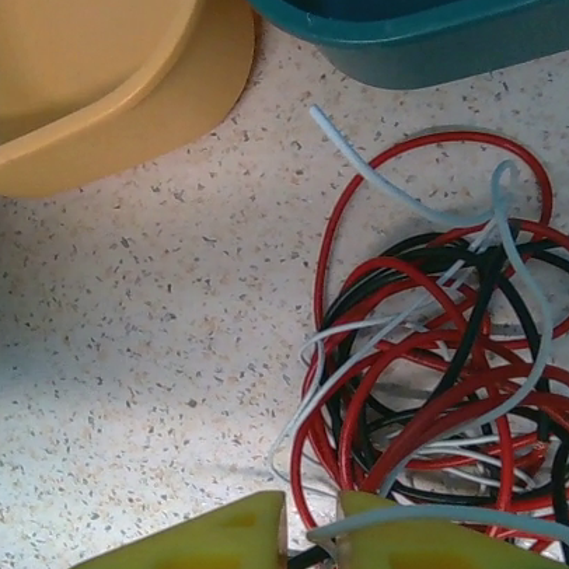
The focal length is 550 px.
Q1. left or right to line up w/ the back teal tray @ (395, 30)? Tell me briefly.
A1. Going by the photo, right.

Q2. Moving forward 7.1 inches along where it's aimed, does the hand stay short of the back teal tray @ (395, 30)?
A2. nope

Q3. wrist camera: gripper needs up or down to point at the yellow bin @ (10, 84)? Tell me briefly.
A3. In the picture, up.

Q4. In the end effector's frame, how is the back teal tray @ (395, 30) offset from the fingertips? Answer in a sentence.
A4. The gripper should go 0.8 inches to the right, 3.0 inches up and 3.2 inches forward.

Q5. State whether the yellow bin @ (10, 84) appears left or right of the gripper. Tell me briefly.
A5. Left.

